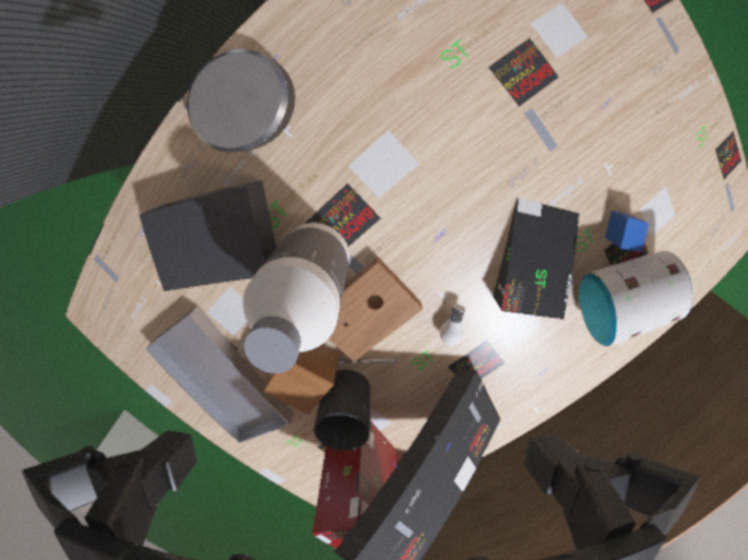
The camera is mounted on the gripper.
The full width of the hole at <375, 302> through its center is 1.5 cm.
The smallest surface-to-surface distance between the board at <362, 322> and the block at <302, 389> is 1.3 cm.
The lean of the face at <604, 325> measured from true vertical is 2°.
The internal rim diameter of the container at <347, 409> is 5.2 cm.
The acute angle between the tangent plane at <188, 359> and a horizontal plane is 0°.
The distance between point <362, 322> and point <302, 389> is 8.6 cm.
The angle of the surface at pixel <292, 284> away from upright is 32°.
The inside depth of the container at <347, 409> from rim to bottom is 6.1 cm.
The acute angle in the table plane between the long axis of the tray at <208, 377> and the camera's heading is 32°.
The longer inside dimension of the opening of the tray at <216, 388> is 16.8 cm.
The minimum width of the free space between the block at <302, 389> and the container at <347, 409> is 0.5 cm.
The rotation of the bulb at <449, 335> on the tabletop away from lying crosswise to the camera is 82°.
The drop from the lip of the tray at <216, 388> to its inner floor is 1.9 cm.
